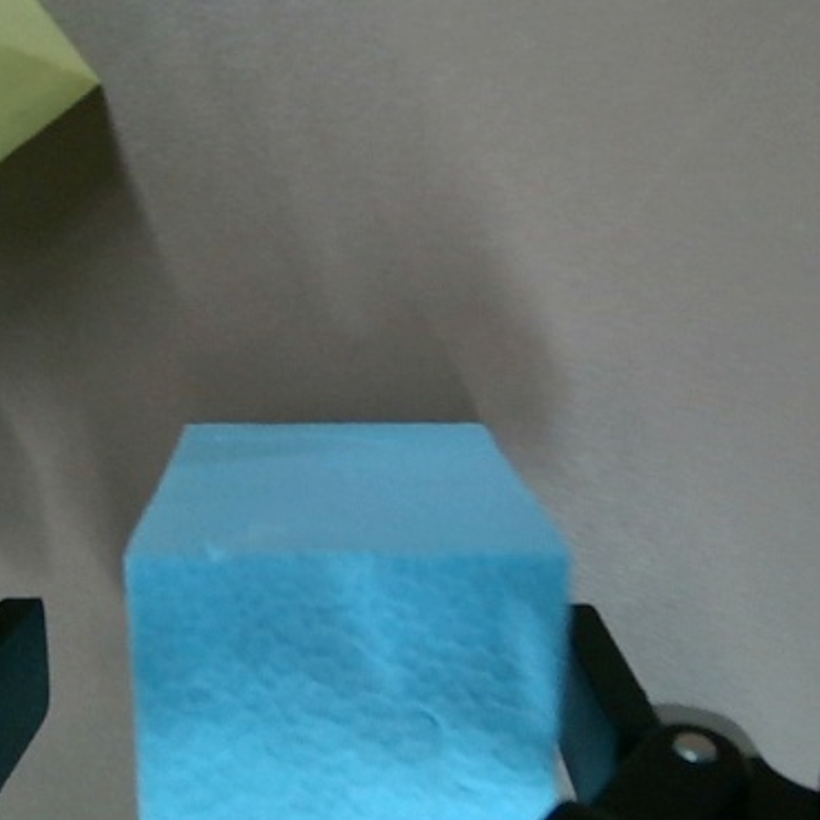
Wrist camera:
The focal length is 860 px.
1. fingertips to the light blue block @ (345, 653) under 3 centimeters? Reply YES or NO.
NO
